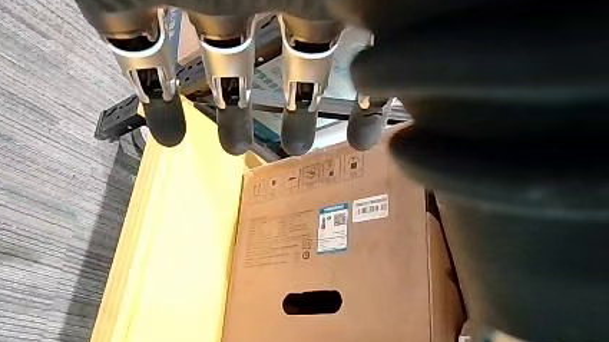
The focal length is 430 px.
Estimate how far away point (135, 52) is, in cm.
11.8
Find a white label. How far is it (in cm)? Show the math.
Location: (370, 208)
Edges: (352, 211), (387, 205)
Size in the image = sqrt((387 - 352)^2 + (211 - 205)^2) = 36 px
Physical size: about 4.2 cm
Depth = focal length * physical size / size in the image = 430 * 4.2 / 36 = 50.2 cm
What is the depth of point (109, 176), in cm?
69.4
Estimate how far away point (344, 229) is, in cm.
51.8
